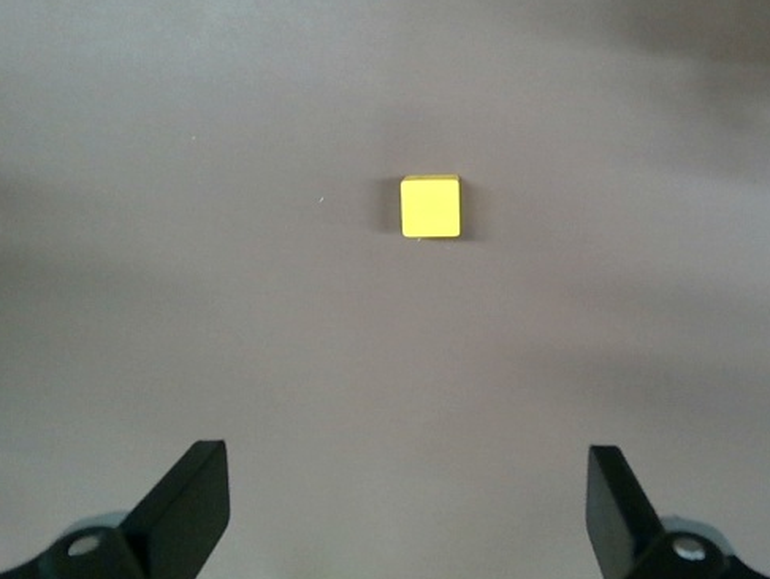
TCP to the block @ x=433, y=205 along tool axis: 367 mm.
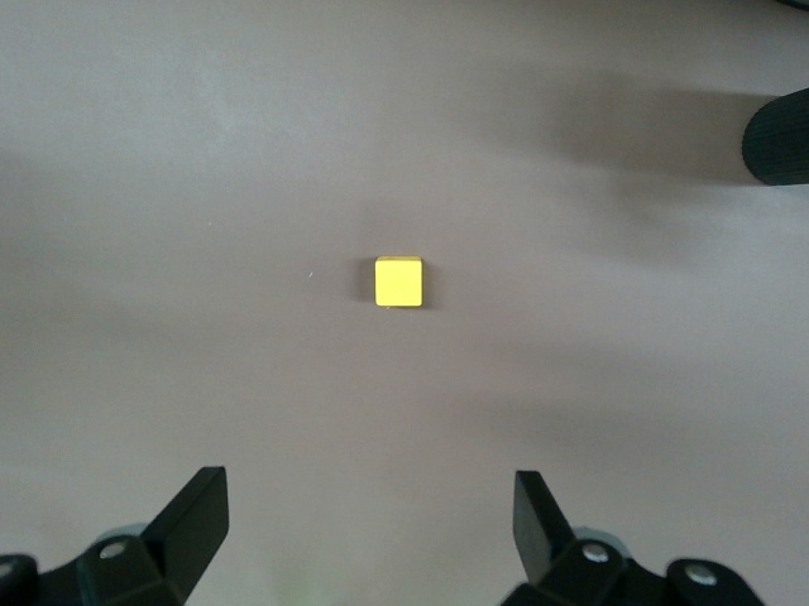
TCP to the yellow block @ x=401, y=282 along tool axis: 367 mm.
